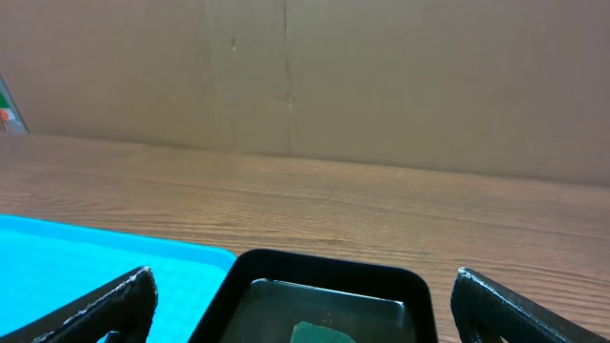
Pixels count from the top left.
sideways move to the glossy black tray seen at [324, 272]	Right: 2.2 cm
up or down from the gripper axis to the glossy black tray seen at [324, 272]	Down
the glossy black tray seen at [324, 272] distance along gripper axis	17.6 cm
